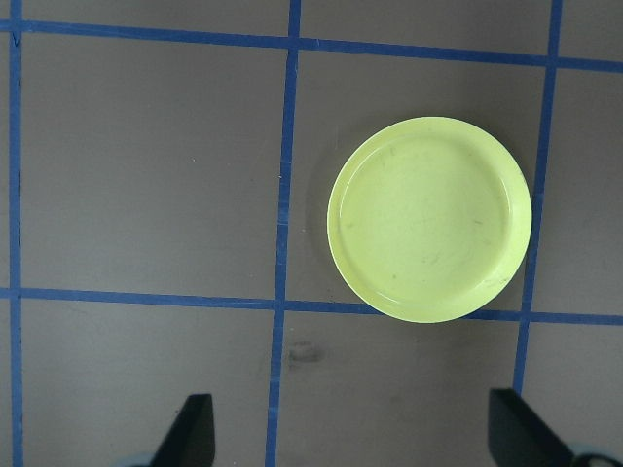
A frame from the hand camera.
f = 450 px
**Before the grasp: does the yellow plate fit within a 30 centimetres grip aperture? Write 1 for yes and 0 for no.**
1

